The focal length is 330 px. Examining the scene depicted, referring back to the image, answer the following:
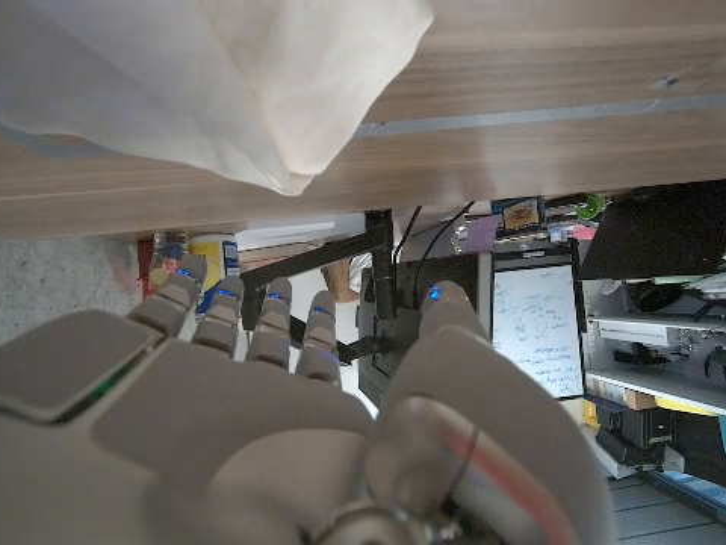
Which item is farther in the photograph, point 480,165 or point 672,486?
point 672,486

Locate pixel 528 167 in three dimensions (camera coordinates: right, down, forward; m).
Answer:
(0.188, -0.111, 0.408)

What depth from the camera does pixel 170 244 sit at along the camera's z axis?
2.189 ft

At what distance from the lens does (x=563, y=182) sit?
0.506m

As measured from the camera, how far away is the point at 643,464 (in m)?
2.208

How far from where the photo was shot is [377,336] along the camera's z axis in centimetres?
85.6

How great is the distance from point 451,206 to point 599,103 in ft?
1.406

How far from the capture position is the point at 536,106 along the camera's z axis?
0.846ft

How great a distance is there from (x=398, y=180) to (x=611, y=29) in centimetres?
22.4

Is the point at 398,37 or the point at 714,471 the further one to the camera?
the point at 714,471

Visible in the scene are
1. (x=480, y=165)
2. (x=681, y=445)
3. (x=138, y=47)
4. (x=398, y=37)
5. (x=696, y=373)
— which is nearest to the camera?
(x=138, y=47)

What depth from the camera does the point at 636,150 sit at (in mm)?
401

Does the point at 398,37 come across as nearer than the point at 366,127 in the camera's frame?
Yes

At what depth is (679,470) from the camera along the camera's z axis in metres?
2.210

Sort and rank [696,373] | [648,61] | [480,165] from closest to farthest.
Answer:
[648,61], [480,165], [696,373]

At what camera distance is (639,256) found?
792 mm

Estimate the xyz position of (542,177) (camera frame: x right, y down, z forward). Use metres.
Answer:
(0.232, -0.114, 0.466)

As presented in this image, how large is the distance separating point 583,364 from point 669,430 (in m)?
0.539

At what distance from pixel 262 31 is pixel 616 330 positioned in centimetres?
271.0

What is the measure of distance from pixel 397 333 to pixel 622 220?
2.024ft

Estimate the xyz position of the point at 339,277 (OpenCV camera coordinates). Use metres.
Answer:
(-0.125, 0.027, 1.668)

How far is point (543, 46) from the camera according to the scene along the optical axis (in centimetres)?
18.9

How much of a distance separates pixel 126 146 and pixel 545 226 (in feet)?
2.380
